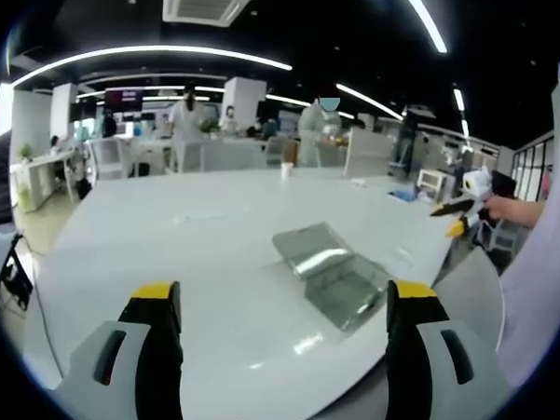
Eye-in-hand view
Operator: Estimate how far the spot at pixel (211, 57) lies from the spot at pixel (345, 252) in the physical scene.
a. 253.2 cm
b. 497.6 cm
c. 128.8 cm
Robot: b
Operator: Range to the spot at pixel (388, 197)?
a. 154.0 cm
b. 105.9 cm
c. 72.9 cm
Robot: b
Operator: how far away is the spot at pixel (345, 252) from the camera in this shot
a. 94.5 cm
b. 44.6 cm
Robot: b
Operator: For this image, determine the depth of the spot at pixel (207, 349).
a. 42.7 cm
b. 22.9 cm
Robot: b
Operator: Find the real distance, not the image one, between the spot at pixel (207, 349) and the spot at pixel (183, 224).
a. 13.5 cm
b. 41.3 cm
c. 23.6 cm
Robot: b
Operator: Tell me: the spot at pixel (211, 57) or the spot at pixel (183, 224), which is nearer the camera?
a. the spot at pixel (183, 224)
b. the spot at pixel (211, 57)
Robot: a
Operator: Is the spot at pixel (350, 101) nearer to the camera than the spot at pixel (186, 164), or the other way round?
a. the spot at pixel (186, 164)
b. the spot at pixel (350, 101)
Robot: a
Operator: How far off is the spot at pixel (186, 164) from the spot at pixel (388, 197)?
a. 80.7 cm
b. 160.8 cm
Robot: b
